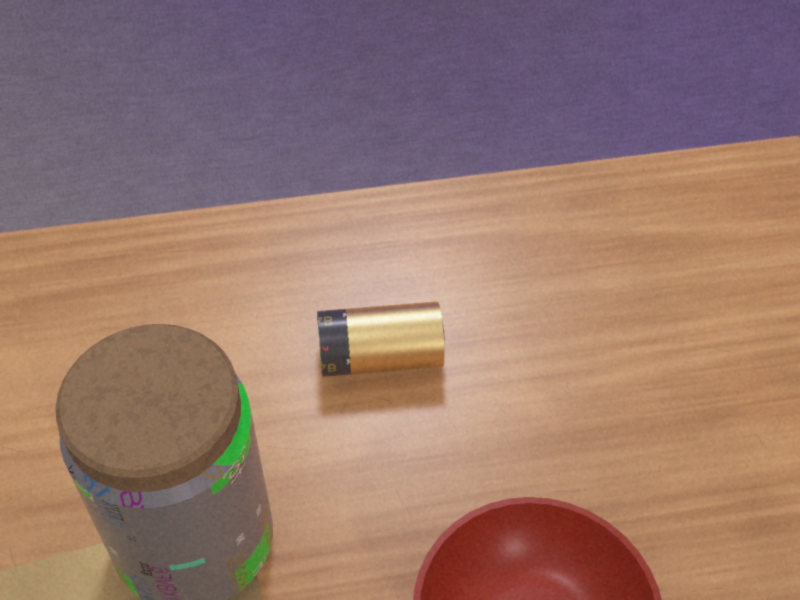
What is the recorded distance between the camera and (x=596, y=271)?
61.1cm

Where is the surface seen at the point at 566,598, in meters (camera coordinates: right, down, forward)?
(0.073, 0.131, 0.495)

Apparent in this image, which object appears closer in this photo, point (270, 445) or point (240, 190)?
point (270, 445)

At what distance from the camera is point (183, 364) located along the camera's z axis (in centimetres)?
42.5

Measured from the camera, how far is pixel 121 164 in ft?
6.16

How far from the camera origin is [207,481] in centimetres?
41.6

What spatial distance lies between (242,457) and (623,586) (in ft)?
0.58

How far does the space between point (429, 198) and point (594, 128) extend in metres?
1.35

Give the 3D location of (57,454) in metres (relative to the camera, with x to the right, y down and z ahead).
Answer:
(-0.165, 0.074, 0.543)

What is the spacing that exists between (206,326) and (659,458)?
0.24m

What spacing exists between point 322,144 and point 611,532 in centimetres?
148.4

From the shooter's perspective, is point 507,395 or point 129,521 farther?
point 507,395

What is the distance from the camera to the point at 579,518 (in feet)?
1.62

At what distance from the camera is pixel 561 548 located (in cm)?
50.0

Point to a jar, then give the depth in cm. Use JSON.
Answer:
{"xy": [167, 462], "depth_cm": 40.0}

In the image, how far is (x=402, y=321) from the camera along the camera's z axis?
550mm

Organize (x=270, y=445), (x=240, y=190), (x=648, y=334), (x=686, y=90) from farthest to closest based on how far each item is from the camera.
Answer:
(x=686, y=90)
(x=240, y=190)
(x=648, y=334)
(x=270, y=445)

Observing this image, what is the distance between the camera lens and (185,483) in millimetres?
412
